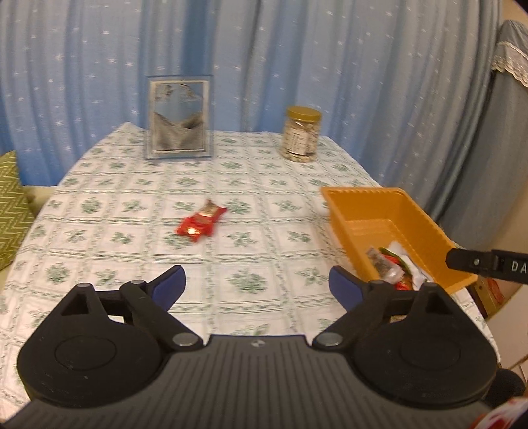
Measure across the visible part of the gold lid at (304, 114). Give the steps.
True span ≈ 9.2 cm
Edges: (286, 111), (321, 117)
Span in the image = √((321 − 286)² + (117 − 111)²) = 36 px
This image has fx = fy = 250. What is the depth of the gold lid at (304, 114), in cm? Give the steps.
Distance from the camera = focal length × true span / span in the image = 250 × 9.2 / 36 = 63.9 cm
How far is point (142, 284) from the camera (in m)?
0.096
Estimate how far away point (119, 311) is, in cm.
8.1
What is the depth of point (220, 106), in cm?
76.9
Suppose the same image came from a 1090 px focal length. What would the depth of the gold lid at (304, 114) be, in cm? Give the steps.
Distance from the camera = focal length × true span / span in the image = 1090 × 9.2 / 36 = 278.6 cm
